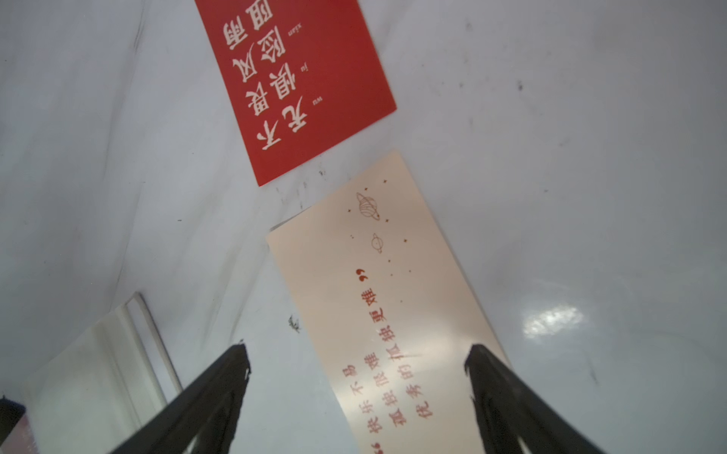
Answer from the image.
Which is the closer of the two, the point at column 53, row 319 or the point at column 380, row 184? Looks like the point at column 380, row 184.
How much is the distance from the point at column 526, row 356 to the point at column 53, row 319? Approximately 44.6 cm.
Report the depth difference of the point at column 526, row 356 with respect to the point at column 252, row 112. -4.5 cm, approximately.
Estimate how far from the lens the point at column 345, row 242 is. That's 14.4 cm.
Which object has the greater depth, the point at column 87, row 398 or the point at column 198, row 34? Probably the point at column 87, row 398.
